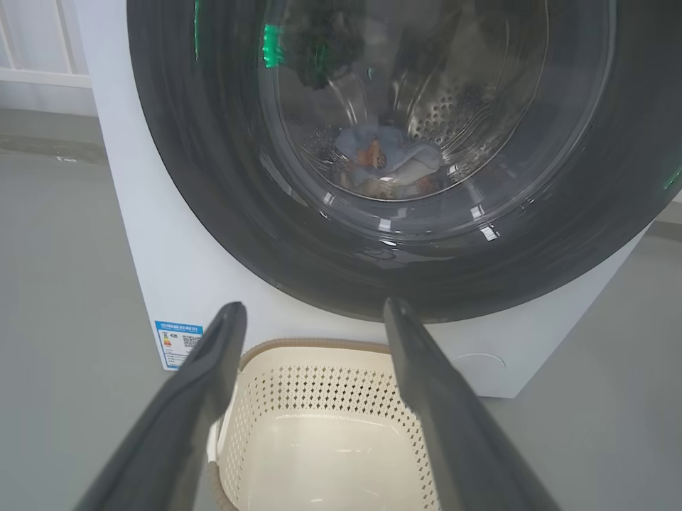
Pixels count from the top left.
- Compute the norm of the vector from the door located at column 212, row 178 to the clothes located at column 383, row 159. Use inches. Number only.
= 8.6
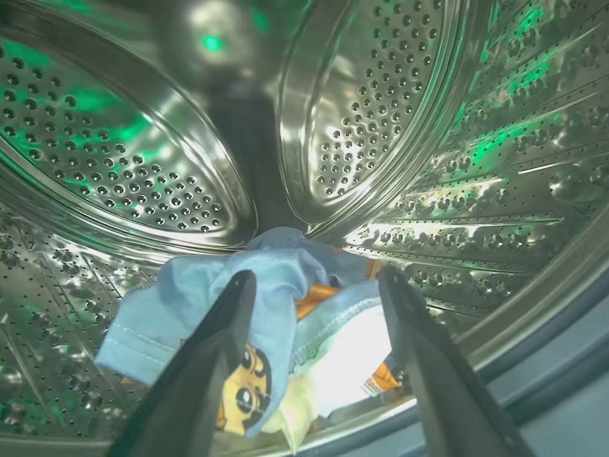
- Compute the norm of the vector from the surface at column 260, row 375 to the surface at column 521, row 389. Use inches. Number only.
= 4.2
